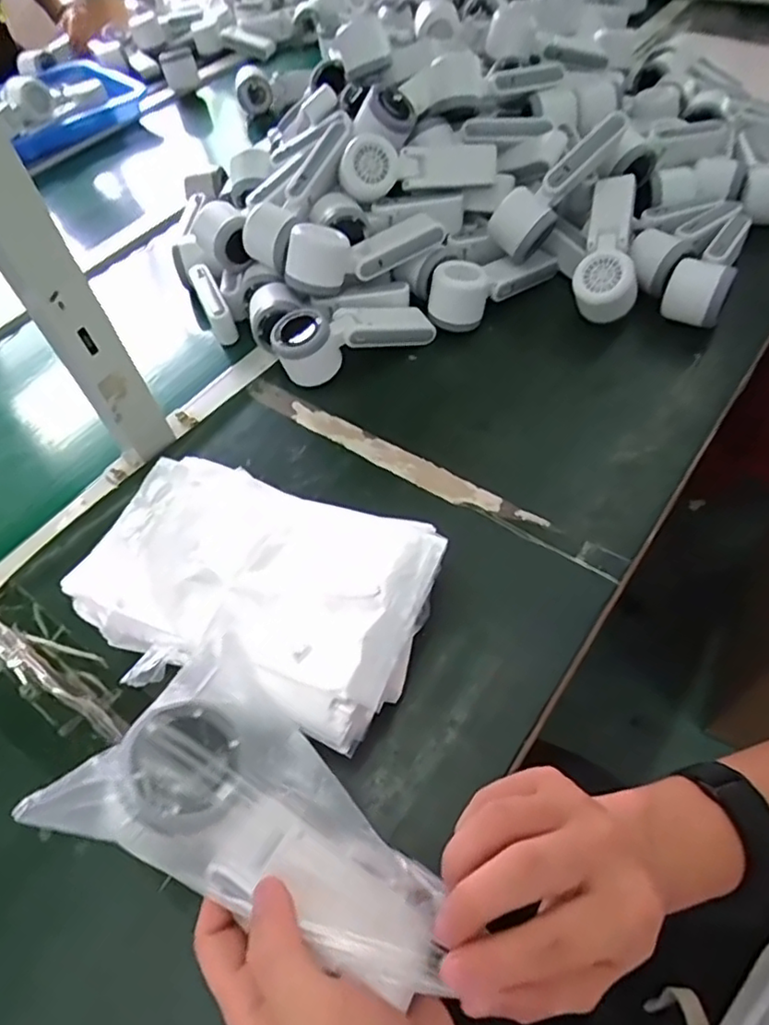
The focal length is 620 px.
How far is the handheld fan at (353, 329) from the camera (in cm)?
62.2
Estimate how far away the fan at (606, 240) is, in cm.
64.0
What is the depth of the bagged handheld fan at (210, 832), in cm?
27.9
